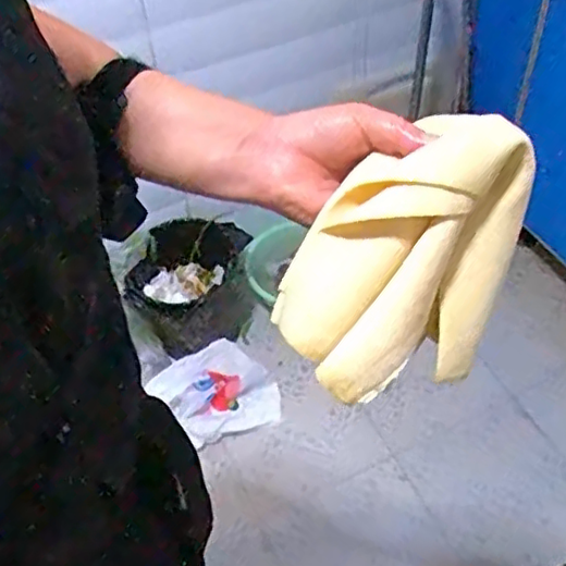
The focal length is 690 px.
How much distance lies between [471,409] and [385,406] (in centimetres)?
18.3

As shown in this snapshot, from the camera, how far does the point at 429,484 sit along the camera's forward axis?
1.355 meters

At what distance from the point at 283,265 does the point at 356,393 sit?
114.5 cm

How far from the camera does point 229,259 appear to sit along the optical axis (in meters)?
1.433

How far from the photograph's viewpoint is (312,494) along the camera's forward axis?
1.347m

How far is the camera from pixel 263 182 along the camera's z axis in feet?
1.332

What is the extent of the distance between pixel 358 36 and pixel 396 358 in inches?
45.18

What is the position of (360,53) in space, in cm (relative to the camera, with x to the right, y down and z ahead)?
(16.2, -47.8, 142.3)

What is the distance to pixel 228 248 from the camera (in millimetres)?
1429

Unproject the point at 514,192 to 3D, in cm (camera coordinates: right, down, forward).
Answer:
(12.4, -4.9, 36.9)

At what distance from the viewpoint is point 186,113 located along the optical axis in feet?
1.344

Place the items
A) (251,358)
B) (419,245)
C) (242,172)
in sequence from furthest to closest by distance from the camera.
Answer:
(251,358) > (242,172) > (419,245)

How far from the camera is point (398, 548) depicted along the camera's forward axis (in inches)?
50.63

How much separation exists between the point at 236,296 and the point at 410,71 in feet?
1.970

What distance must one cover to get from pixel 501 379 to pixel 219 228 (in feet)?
2.264

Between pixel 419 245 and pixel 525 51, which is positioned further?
pixel 525 51

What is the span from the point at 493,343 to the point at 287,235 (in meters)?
0.530

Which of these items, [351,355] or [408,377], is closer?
[351,355]

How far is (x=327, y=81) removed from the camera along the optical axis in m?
1.498

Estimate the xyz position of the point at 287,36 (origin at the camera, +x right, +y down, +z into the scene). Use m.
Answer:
(0.010, -0.530, 1.465)

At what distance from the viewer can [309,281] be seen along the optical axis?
1.240 feet

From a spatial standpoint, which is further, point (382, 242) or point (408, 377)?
point (408, 377)

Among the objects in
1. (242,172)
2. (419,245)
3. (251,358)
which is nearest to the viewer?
(419,245)
